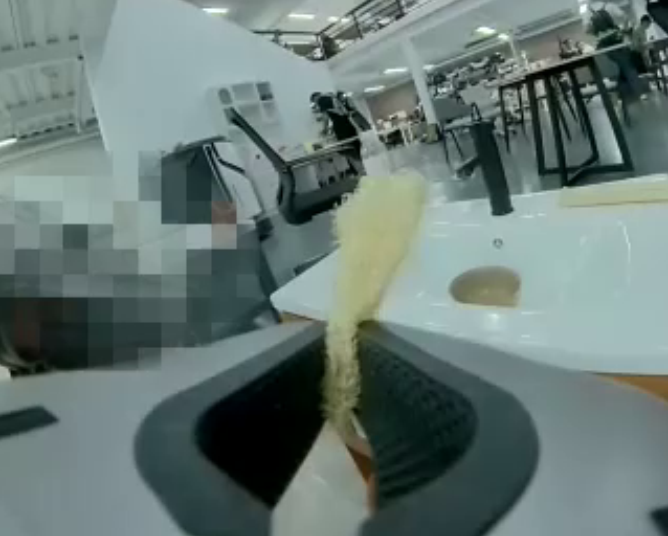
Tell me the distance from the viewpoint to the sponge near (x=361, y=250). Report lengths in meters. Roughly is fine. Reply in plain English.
About 0.1 meters from the camera.
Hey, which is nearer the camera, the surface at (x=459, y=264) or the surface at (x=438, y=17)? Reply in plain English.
The surface at (x=459, y=264) is closest.
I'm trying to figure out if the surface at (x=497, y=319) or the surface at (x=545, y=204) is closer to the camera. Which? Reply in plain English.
The nearer one is the surface at (x=497, y=319).
